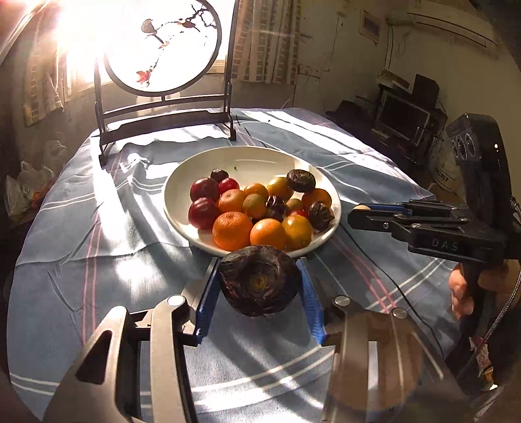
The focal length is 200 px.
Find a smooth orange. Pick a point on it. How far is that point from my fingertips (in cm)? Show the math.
Where the fingertips would meet: at (258, 265), depth ≈ 13.1 cm
Smooth orange: at (268, 231), depth ≈ 19.6 cm
Forward = object depth − fingertip depth = 19.6 − 13.1 = 6.5 cm
Right of the fingertips ≈ 1.0 cm
Down from the fingertips ≈ -1.8 cm
Distance = √(forward² + right² + down²) = √(6.5² + 1.0² + (-1.8)²) = 6.8 cm
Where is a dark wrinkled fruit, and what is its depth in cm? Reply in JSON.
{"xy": [261, 279], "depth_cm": 10.2}
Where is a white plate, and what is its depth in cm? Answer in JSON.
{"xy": [250, 165], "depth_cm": 36.9}
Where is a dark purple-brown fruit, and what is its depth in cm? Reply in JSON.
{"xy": [321, 215], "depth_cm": 23.7}
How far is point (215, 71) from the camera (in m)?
0.94
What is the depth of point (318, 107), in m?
1.31
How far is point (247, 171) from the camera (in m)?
0.36
